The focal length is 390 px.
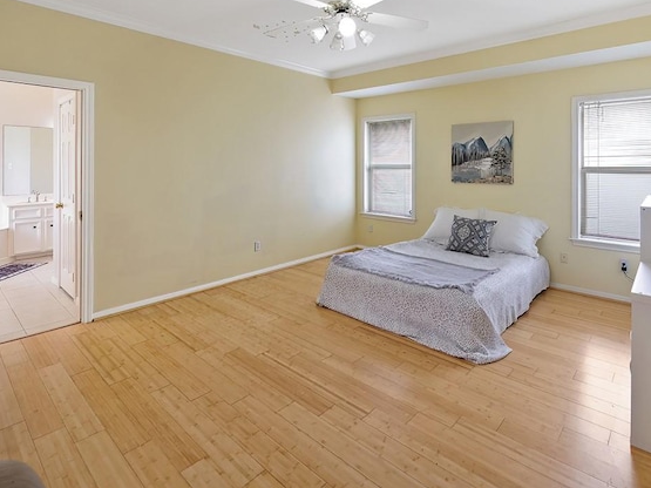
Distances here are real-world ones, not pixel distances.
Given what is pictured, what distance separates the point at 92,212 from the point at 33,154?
4.05 meters

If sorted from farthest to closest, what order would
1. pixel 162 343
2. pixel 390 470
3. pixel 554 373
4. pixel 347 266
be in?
1. pixel 347 266
2. pixel 162 343
3. pixel 554 373
4. pixel 390 470

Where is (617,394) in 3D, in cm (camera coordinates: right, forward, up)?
(177, 230, -91)

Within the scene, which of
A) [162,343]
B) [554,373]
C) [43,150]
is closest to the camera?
[554,373]

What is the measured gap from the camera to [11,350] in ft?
9.98

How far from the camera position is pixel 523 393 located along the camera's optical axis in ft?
7.69

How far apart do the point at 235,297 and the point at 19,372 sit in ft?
6.22

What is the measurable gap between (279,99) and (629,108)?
383 cm

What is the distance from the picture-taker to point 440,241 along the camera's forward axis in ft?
15.0

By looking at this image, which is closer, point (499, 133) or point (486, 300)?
point (486, 300)

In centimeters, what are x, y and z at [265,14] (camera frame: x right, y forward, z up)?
(-52, 337, 199)

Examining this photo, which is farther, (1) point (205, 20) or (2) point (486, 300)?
(1) point (205, 20)

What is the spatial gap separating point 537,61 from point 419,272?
2403 millimetres

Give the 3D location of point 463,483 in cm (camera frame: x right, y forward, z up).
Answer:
(61, 168, -105)

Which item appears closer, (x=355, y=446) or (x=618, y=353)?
(x=355, y=446)

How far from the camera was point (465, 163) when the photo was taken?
4932 millimetres

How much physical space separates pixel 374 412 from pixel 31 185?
6.85 metres

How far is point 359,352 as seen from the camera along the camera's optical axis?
292 cm

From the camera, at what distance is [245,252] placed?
487cm

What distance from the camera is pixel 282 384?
251 cm

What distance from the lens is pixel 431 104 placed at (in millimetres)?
5187

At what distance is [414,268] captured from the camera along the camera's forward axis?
360cm

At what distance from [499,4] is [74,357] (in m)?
4.27
